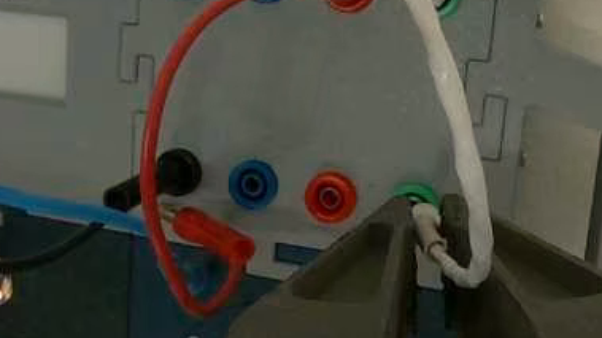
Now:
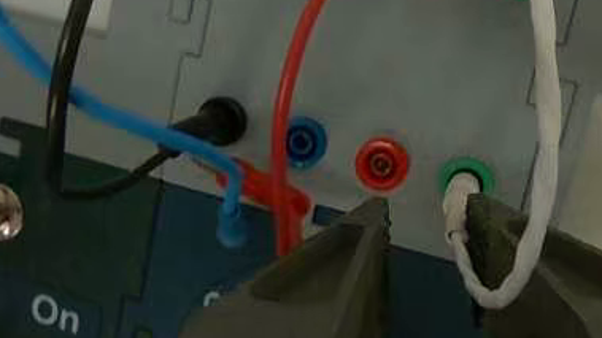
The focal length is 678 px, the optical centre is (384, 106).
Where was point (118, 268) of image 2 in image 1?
[103, 323]
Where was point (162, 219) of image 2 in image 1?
[136, 271]
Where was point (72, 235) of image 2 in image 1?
[58, 295]
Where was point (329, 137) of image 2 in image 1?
[278, 176]
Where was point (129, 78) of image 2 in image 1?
[90, 141]
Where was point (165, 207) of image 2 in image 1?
[138, 258]
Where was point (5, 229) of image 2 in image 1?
out of view
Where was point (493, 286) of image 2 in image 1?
on the gripper
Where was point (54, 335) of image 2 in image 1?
out of view
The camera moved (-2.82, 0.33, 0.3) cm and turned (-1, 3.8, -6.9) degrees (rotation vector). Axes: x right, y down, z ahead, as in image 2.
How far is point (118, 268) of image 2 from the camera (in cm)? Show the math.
Same point in image 1: (103, 323)
Lens distortion: small
Without the rotation = (103, 323) rotated by (1, -3.8, 6.9) degrees = (26, 278)
Parallax in x = 26 - 118 = -92 px
Pixels from centre = 26 - 384 = -358 px
Depth = (focal length * move right - pixels from centre * move ahead) / parallax = (678 * (-2.82) - (-358) * 0.3) / (-92) = (-1911.96 - (-107.4)) / (-92) = -1804.56 / (-92) = 19.6 cm
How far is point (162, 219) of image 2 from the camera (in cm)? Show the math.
Same point in image 1: (136, 271)
Lens distortion: small
Without the rotation = (136, 271) rotated by (1, -3.8, 6.9) degrees = (67, 229)
Parallax in x = 67 - 162 = -95 px
Pixels from centre = 67 - 384 = -317 px
Depth = (focal length * move right - pixels from centre * move ahead) / parallax = (678 * (-2.82) - (-317) * 0.3) / (-95) = (-1911.96 - (-95.1)) / (-95) = -1816.86 / (-95) = 19.1 cm
